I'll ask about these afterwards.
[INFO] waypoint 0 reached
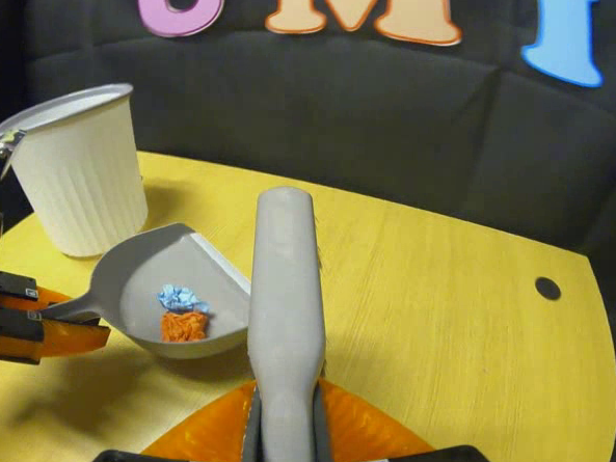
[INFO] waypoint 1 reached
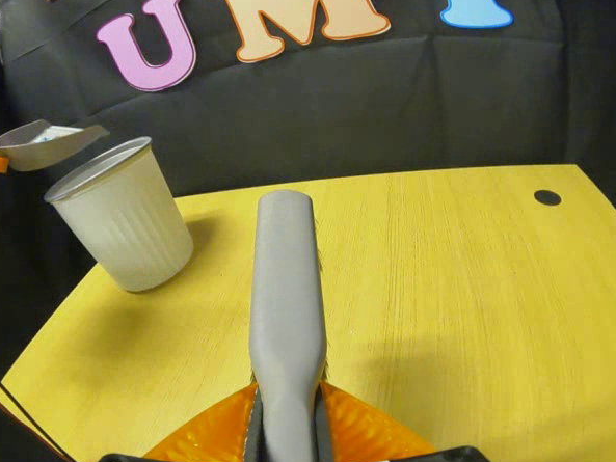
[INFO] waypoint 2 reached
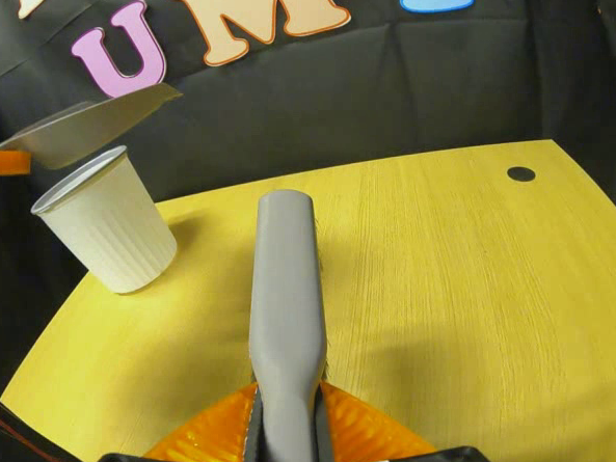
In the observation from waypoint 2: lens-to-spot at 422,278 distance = 42.2 cm.
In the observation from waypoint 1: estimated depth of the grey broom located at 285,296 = 14.0 cm.
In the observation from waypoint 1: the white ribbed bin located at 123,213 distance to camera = 46.4 cm.
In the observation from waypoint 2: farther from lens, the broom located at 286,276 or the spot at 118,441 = The spot at 118,441.
